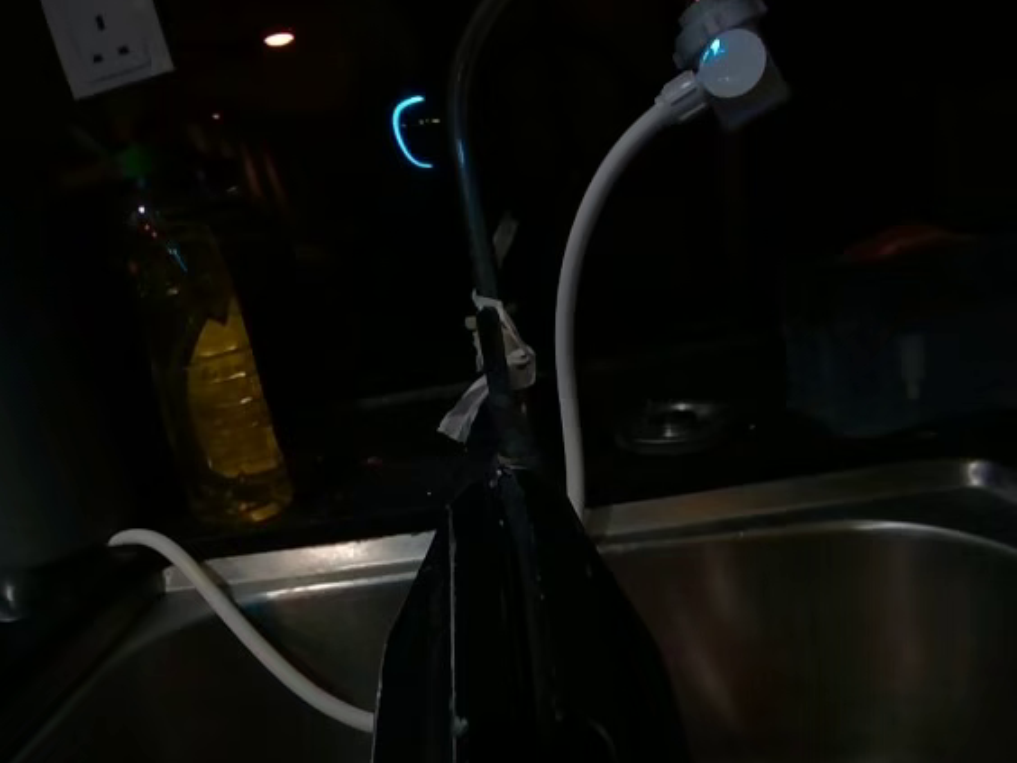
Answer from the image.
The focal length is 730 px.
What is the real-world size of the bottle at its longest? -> Somewhere around 9.2 inches.
